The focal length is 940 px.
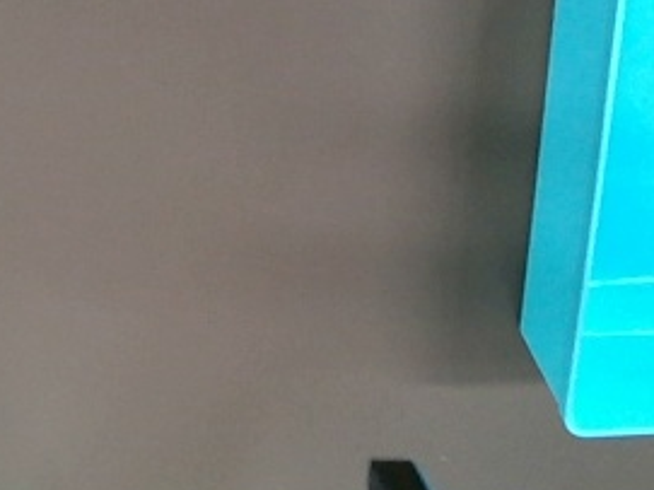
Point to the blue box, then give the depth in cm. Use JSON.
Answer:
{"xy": [568, 187], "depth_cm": 58.9}

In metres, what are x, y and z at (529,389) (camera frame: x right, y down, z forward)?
(0.141, 0.101, 0.719)

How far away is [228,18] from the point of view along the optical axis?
0.57 metres

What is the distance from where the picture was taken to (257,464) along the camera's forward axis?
0.71 meters

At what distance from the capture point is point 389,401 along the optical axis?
705mm

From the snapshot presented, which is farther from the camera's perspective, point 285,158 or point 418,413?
point 418,413

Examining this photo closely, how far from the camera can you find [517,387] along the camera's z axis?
71.7 centimetres

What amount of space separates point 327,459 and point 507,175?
247mm

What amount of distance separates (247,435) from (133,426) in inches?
3.26

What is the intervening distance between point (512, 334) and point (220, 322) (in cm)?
20.6

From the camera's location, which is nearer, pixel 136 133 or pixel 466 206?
pixel 136 133

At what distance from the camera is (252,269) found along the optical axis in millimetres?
642

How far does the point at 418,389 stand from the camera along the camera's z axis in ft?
2.31

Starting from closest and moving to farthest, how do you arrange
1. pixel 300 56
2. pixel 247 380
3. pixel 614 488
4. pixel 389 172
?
1. pixel 300 56
2. pixel 389 172
3. pixel 247 380
4. pixel 614 488

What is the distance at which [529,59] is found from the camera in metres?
0.61

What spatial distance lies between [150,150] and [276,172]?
0.08 metres

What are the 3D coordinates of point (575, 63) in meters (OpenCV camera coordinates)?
(0.143, -0.107, 0.568)

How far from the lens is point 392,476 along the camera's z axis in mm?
150
